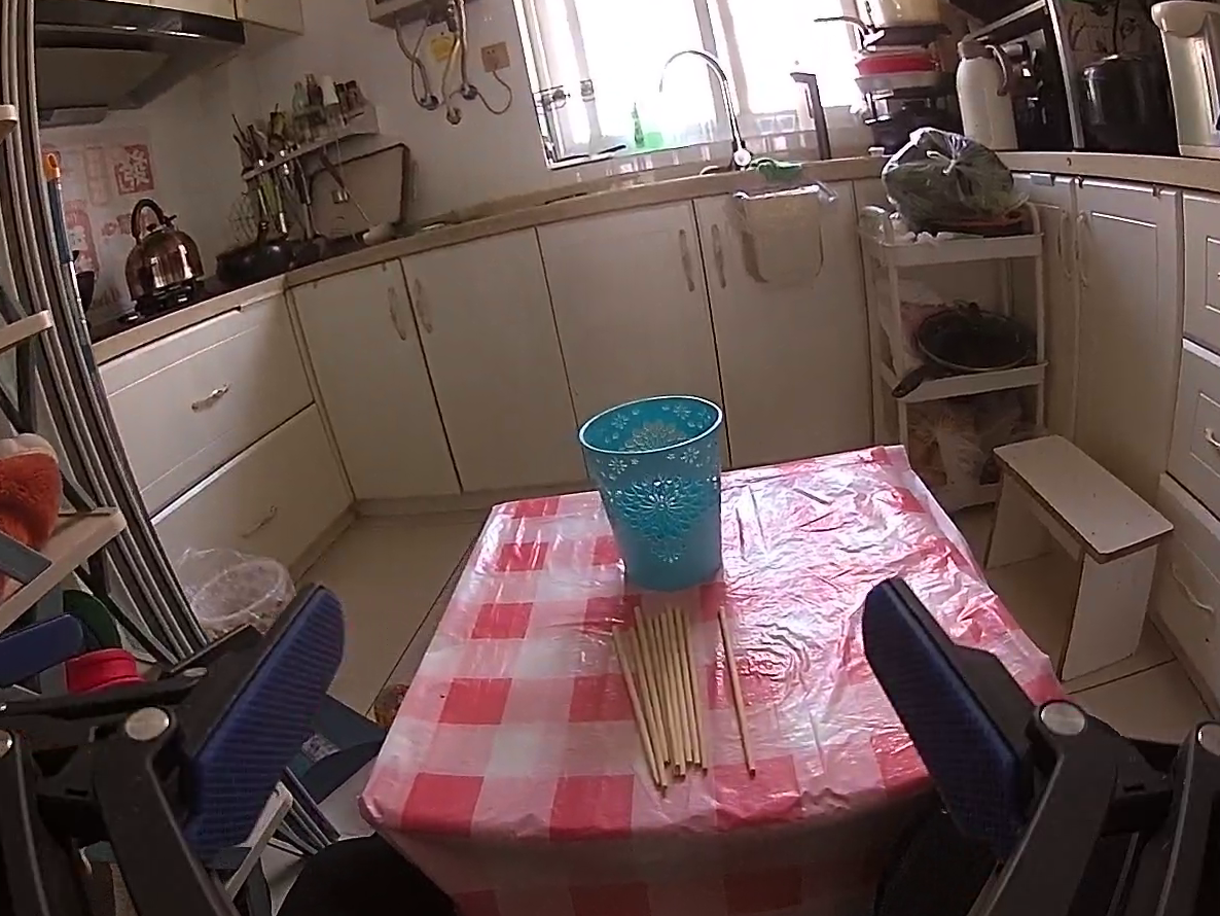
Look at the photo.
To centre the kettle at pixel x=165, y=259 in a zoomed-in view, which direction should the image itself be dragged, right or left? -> right
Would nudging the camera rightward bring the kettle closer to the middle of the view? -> no
